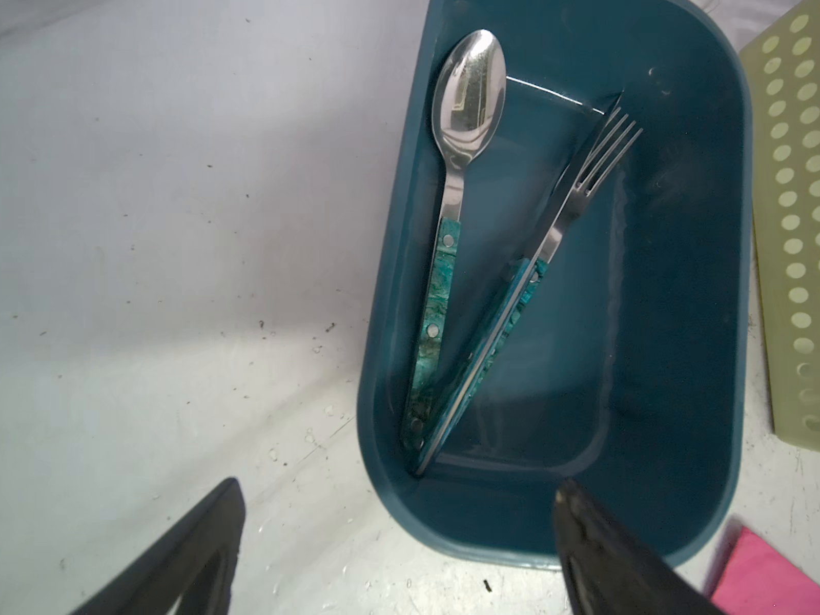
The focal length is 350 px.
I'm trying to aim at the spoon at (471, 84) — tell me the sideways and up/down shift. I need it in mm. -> 41 mm right, 103 mm up
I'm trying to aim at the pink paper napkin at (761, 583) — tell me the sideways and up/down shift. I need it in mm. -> 223 mm right, 152 mm down
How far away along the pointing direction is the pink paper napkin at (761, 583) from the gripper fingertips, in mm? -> about 53 mm
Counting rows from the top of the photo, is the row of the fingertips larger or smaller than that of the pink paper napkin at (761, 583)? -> smaller
